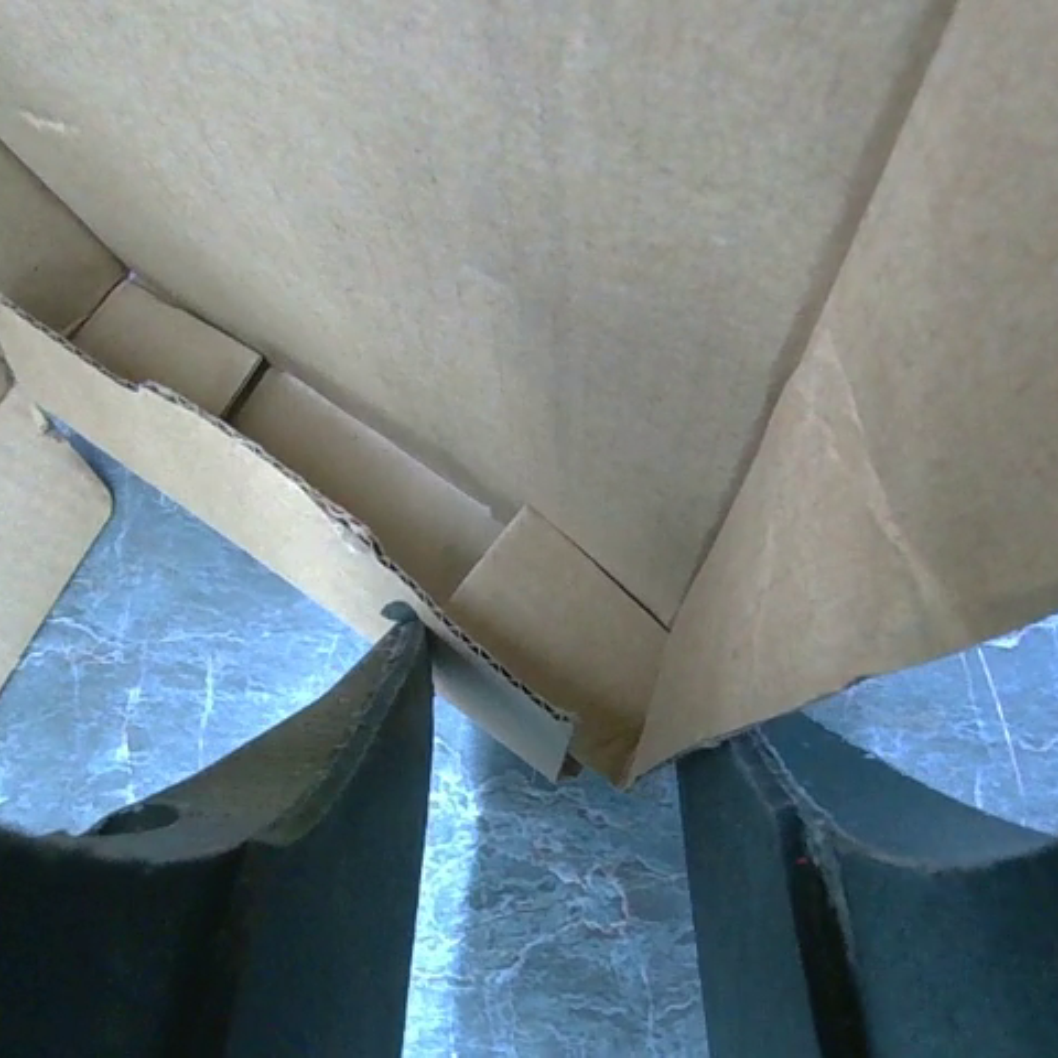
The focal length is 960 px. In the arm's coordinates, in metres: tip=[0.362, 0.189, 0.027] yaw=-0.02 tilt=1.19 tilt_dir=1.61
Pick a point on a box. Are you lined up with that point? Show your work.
Box: pixel (726, 336)
Spot straight below the gripper: (563, 654)
Gap right in the image ≈ 0.026 m
Gap up in the image ≈ 0.015 m
Image right, in the arm's axes = (cos(yaw), sin(yaw)) = (cos(-0.02), sin(-0.02)) = (1.000, -0.020)
Image up, in the arm's axes = (-sin(yaw), cos(yaw)) = (0.020, 1.000)
Move = gap right * image right + gap up * image up = 0.026 * (1.000, -0.020) + 0.015 * (0.020, 1.000) = (0.026, 0.014) m
New position = tip + move = (0.362, 0.189) + (0.026, 0.014) = (0.388, 0.203) m
Distance to move = sqrt(0.026^2 + 0.014^2) = 0.030 m
Lined up (within 0.02 m)? 0.030 >= 0.02, so no
